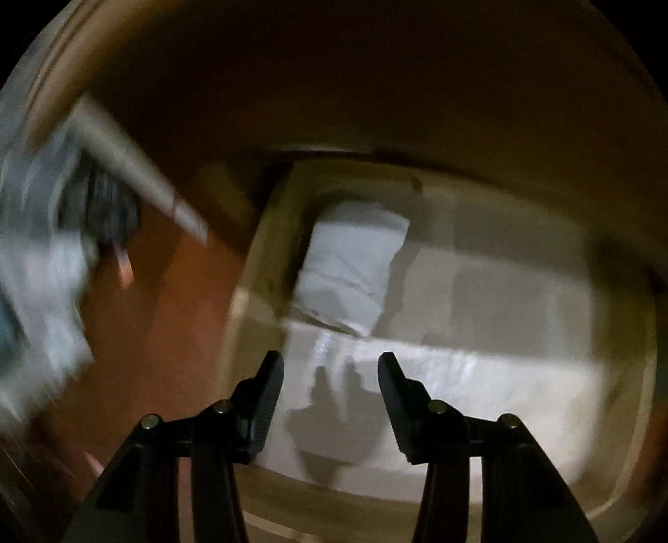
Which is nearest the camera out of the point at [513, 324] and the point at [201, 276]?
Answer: The point at [513, 324].
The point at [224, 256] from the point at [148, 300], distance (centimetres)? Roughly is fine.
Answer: 25 centimeters.
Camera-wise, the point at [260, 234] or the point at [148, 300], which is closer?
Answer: The point at [260, 234].
